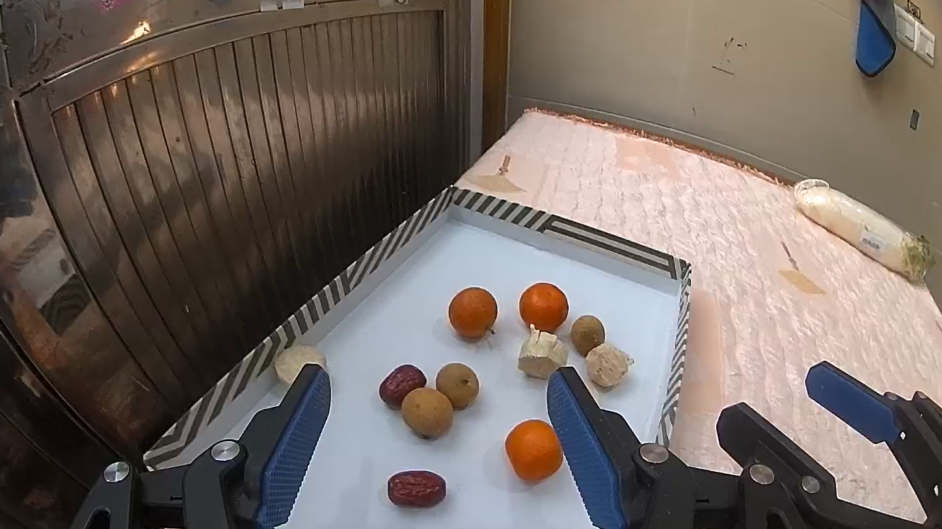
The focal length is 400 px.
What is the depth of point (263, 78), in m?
0.317
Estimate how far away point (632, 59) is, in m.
0.661
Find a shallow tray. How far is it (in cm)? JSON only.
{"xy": [508, 214], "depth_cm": 34.2}
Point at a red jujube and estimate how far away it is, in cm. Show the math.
Pixel: (402, 386)
Edges: (383, 401), (419, 369)
Size in pixels = √((419 - 383)² + (401 - 369)²) = 48 px
Real size ≈ 2.7 cm
Distance = focal length · real size / size in pixels = 400 · 2.7 / 48 = 22.5 cm
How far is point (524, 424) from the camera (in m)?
0.188
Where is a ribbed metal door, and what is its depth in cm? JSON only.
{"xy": [215, 165], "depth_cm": 30.2}
